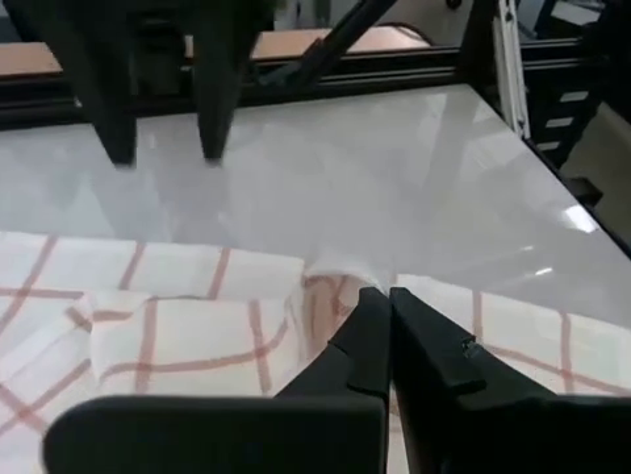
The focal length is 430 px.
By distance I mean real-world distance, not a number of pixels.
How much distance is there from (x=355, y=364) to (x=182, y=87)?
0.439 m

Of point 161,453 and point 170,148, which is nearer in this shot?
point 161,453

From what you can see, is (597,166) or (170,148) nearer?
(170,148)

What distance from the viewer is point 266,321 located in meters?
0.290

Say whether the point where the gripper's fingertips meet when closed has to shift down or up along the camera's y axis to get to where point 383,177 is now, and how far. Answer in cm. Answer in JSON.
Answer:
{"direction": "up", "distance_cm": 7.7}

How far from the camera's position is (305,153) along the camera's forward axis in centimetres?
41.9

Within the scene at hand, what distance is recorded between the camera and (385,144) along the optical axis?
43.5 centimetres

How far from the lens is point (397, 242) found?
0.348 metres

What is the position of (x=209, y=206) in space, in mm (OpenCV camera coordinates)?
(-88, -26, 367)

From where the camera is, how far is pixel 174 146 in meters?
0.416

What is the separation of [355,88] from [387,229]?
210 mm

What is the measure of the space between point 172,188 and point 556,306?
328mm

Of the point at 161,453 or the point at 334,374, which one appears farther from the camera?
the point at 334,374

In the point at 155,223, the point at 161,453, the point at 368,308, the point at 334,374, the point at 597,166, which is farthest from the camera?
the point at 597,166

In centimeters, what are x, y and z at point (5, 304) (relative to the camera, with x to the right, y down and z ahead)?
(-20.6, 4.5, 29.8)

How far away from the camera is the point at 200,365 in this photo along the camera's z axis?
0.271 meters

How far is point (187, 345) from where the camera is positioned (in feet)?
0.920

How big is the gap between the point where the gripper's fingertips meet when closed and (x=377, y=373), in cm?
4.6

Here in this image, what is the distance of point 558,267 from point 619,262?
0.060 m

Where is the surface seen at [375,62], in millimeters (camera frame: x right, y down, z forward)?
(73, -211, 513)

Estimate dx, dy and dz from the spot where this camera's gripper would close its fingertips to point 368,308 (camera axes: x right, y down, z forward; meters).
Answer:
(-0.008, -0.005, -0.017)

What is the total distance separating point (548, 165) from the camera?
0.427m

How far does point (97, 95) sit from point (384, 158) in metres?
0.296

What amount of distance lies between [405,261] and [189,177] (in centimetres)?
20.4

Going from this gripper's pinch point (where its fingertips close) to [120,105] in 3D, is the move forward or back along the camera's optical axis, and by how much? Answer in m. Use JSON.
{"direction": "forward", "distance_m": 0.068}

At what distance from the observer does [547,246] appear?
35.0cm

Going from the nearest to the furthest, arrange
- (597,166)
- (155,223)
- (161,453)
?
(161,453) → (155,223) → (597,166)
